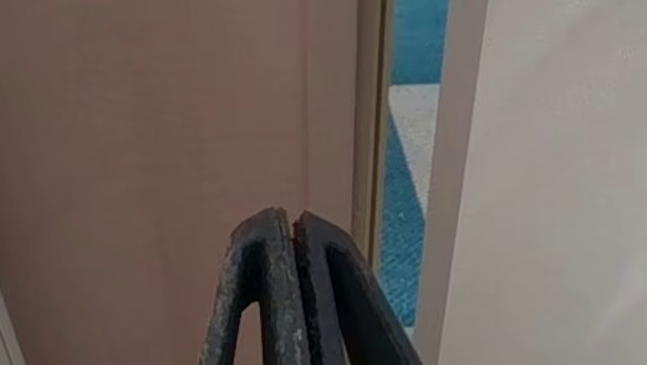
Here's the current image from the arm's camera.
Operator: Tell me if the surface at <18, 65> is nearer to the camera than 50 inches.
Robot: yes
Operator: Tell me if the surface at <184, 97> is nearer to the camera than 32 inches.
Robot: yes
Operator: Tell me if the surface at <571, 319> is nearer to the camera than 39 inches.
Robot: yes
